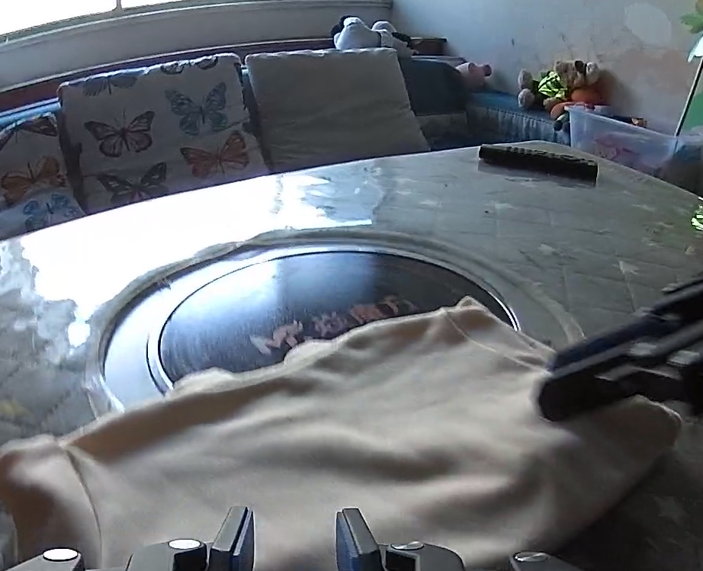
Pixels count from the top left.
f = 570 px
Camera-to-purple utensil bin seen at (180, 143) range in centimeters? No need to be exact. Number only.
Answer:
not found
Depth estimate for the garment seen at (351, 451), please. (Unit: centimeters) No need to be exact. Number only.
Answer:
22
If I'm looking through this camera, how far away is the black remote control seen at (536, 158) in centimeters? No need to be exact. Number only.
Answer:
72
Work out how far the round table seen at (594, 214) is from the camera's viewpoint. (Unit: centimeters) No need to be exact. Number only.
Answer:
56
